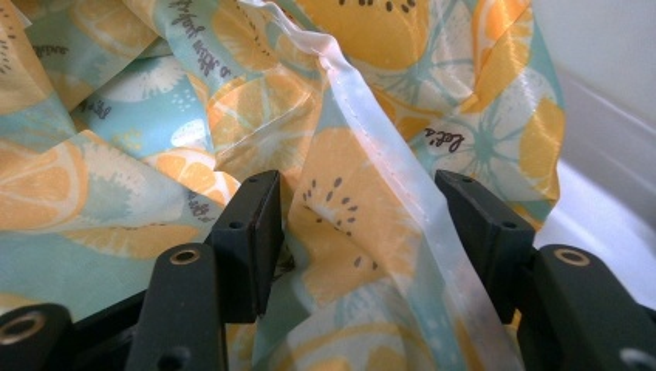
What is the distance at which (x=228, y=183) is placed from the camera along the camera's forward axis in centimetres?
9.5

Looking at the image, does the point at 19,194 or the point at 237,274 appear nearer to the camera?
the point at 237,274

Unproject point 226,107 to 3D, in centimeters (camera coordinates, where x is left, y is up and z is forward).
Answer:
(2.8, 2.1, 9.2)

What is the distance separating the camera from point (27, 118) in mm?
96

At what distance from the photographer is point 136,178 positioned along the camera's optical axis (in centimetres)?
9.6

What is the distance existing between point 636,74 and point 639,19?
0.46 inches

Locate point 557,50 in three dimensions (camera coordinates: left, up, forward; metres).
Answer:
(-0.056, 0.033, 0.082)

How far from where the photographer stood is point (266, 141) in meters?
0.09

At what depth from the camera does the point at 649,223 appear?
0.11 metres

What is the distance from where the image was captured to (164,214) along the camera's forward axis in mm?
91

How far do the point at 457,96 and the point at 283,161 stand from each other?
50 millimetres

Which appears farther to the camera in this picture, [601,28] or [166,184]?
[166,184]

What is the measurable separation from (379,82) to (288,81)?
25mm

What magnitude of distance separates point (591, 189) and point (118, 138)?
158 millimetres

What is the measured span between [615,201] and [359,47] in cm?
9.8

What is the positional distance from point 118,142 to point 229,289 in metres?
0.08

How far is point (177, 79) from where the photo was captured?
11.8cm

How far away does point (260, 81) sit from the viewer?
9.3 centimetres

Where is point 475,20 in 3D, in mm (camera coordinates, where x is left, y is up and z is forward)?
(-37, 42, 84)

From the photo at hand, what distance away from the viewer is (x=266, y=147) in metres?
0.09
